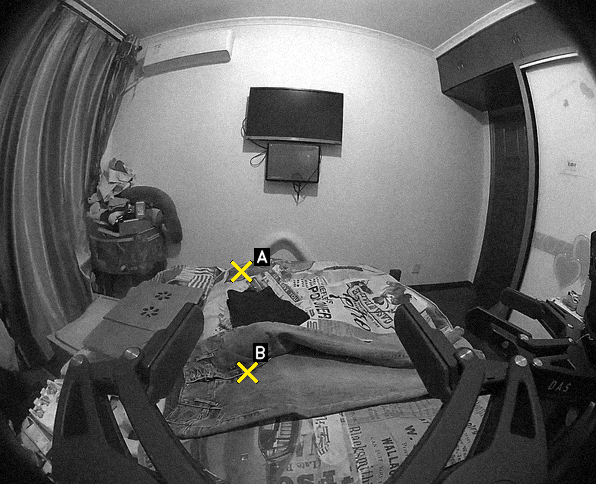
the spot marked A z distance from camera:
100.9 centimetres
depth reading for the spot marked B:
44.0 centimetres
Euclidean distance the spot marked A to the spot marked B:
60.7 centimetres
